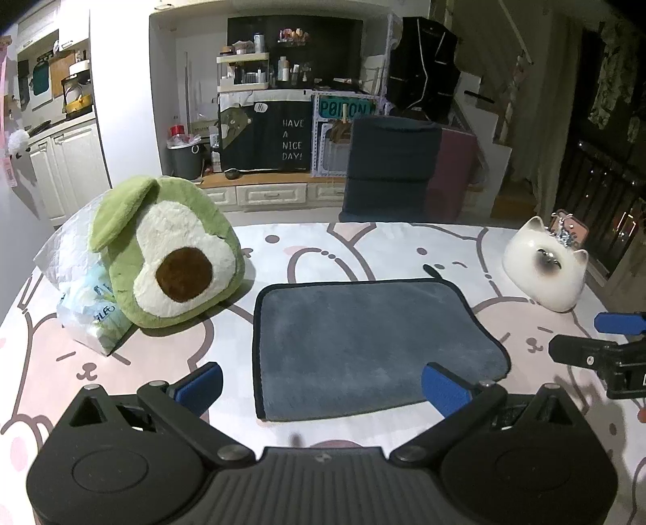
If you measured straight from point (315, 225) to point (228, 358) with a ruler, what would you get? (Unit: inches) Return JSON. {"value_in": 12.3}
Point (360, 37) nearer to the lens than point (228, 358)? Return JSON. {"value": false}
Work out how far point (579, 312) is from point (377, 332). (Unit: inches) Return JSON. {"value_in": 17.2}
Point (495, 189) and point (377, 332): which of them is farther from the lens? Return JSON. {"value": "point (495, 189)"}
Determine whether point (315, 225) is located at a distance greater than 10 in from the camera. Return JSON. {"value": true}
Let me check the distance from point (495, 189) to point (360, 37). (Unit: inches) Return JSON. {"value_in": 65.0}
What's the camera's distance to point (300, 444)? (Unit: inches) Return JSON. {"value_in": 10.5}
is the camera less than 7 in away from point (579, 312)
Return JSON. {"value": false}
